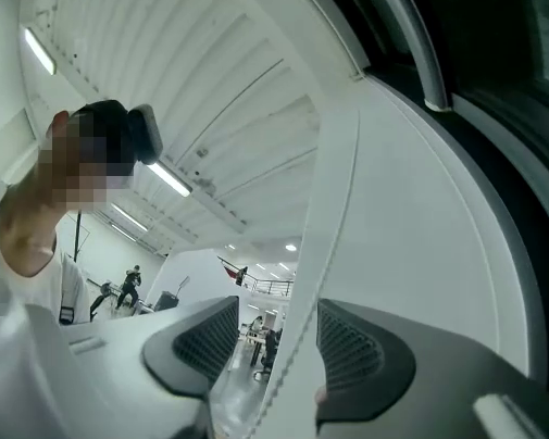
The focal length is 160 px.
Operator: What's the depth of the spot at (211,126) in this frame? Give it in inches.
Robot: 51.7
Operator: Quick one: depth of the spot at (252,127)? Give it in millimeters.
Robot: 1239
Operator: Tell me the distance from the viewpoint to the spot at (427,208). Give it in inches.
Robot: 5.1
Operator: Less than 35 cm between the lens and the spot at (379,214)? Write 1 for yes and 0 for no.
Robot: 1
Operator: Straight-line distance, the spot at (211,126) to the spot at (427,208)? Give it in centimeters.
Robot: 160.9
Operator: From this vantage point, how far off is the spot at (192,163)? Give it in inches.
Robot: 68.4
